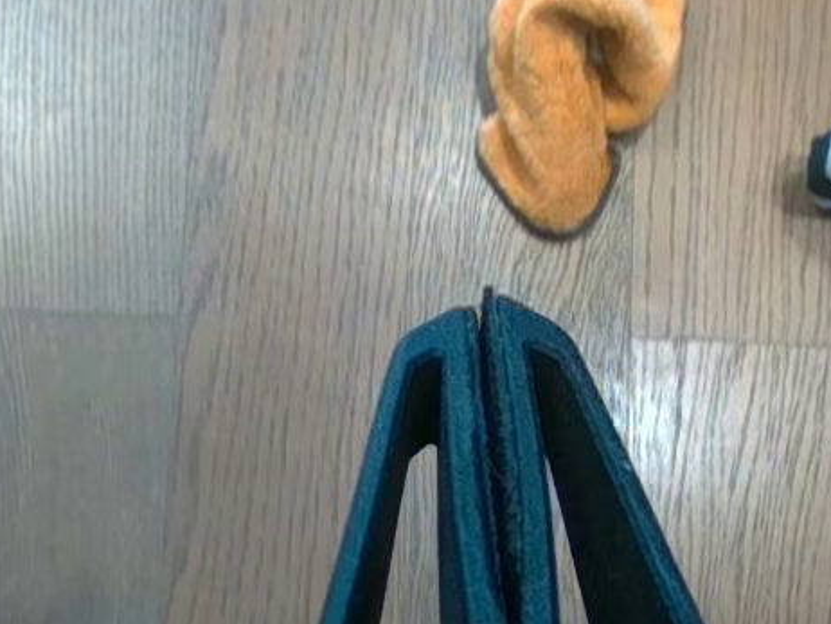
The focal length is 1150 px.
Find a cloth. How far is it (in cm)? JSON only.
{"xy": [578, 89], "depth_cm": 62.0}
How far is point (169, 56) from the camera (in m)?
0.667
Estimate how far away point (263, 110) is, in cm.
66.3
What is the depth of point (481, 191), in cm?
65.7
